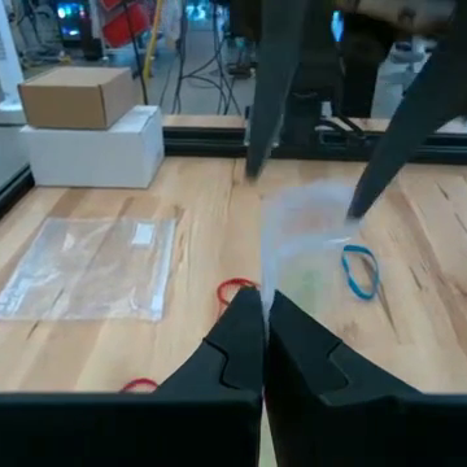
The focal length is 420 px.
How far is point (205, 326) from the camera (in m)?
0.359
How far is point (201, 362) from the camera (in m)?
0.066
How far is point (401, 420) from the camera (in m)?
0.038
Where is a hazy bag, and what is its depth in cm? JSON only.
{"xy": [94, 267], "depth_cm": 42.5}
